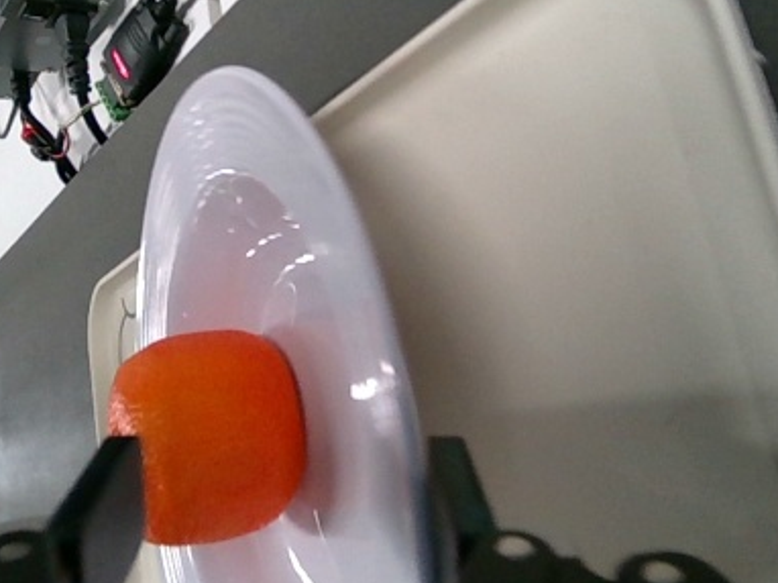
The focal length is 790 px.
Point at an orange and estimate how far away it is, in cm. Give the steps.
Location: (210, 402)
Edge pixels: (189, 335), (229, 537)
Size in pixels = √((229 − 189)² + (537 − 335)²) = 206 px
Real size ≈ 5.8 cm
Depth = focal length × real size ÷ size in pixels = 790 × 5.8 ÷ 206 = 22.2 cm
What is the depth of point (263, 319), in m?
0.254
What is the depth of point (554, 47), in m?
0.192
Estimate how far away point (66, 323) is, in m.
0.516
